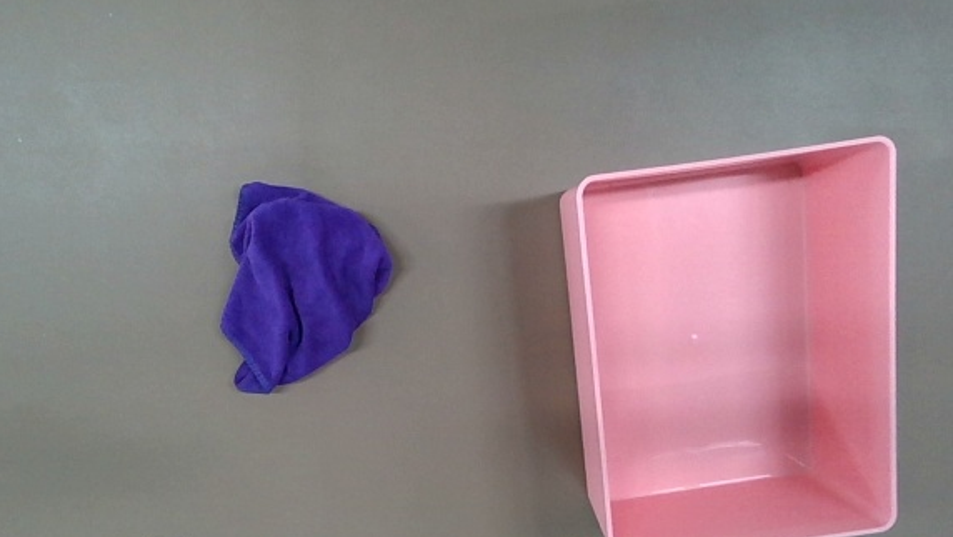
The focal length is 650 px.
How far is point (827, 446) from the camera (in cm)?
60.1
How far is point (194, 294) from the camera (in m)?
0.59
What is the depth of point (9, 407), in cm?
59.8
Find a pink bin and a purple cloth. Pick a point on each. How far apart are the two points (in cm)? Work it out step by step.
Pink bin: pixel (732, 279), depth ~ 59.0 cm
Purple cloth: pixel (314, 260), depth ~ 54.7 cm
Difference in the image plane ~ 37.7 cm
Depth difference = 59.0 - 54.7 = 4.3 cm
Total distance = sqrt(difference in the image plane**2 + depth difference**2) = sqrt(37.7**2 + 4.3**2) = 37.9 cm
